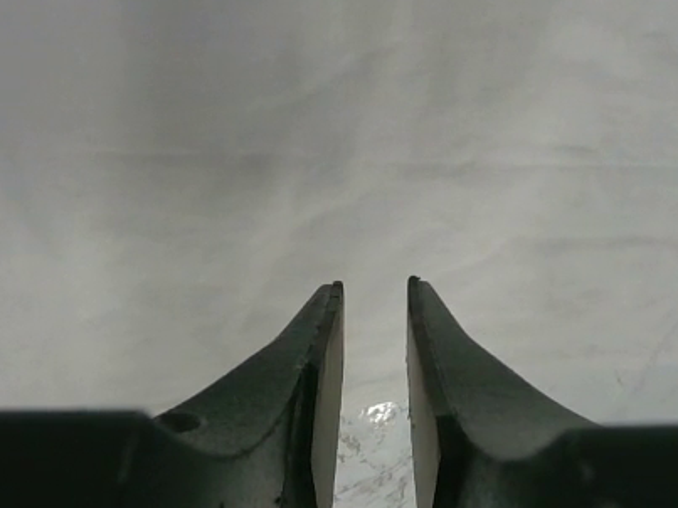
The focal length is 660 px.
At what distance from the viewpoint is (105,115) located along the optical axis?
0.472 feet

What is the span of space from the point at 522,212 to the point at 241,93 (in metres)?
0.095

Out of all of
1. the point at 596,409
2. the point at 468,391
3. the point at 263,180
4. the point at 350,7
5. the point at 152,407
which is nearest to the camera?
the point at 468,391

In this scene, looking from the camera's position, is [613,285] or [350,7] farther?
[613,285]

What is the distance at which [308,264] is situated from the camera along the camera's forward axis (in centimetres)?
18.8

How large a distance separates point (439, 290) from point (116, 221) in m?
0.100

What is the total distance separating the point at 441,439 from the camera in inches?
2.70

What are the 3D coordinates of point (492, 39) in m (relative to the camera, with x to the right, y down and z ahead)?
(0.037, -0.052, 0.156)

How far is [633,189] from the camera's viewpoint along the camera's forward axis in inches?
8.01

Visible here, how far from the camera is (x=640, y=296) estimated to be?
0.799 ft

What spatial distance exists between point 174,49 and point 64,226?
5.2cm

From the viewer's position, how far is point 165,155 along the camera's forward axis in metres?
0.154

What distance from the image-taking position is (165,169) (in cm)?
15.6

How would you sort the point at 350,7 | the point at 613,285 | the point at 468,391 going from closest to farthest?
1. the point at 468,391
2. the point at 350,7
3. the point at 613,285

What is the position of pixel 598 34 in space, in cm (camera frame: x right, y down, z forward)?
(6.6, -5.6, 16.2)

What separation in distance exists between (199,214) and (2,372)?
0.235 ft

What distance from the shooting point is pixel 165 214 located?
6.48 inches

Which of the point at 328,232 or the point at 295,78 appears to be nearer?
the point at 295,78

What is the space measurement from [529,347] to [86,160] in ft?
0.551

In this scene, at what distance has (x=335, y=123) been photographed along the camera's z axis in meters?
0.160

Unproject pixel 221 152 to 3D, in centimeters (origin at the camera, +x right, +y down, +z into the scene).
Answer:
(-2.8, -2.4, 15.7)

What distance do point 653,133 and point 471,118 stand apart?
0.208 ft

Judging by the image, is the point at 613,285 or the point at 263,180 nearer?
the point at 263,180
